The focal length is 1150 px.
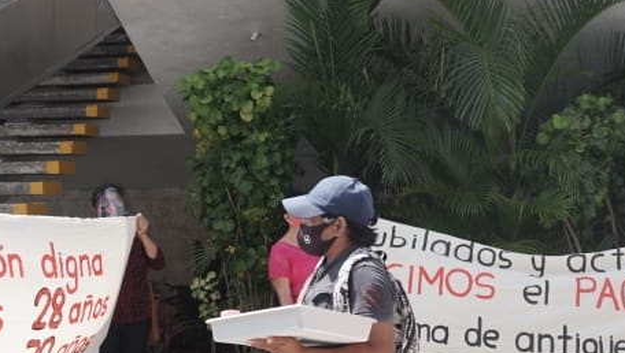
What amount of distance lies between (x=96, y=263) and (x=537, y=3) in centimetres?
396

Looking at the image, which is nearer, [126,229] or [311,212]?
[311,212]

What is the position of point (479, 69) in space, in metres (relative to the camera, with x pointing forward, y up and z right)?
(7.75, 0.72, 1.11)

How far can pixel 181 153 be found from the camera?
38.4ft

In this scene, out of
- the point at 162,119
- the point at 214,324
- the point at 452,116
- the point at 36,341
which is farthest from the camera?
the point at 162,119

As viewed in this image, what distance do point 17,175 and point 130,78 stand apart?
2415 mm

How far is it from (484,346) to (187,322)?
424cm

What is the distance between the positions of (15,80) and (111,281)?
395 cm

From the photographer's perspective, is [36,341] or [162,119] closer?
[36,341]

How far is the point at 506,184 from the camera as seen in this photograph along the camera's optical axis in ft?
26.5

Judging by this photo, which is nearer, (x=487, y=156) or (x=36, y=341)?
(x=36, y=341)

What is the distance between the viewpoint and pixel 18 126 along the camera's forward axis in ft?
30.2

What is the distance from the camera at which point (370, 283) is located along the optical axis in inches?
138

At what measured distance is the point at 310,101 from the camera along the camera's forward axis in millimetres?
7929

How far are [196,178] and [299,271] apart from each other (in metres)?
1.75

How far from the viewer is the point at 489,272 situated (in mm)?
6828

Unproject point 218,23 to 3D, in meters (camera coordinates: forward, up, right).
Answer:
(9.24, 1.22, -0.75)

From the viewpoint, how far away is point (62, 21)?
34.4 ft

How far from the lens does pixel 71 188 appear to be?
12.2 metres

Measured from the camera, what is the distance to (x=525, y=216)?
25.3 ft

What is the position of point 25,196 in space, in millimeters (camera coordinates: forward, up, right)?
(8286, -144, -2062)

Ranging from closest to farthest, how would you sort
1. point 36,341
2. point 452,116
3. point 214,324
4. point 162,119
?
point 214,324 → point 36,341 → point 452,116 → point 162,119

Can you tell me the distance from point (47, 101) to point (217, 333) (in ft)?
23.6
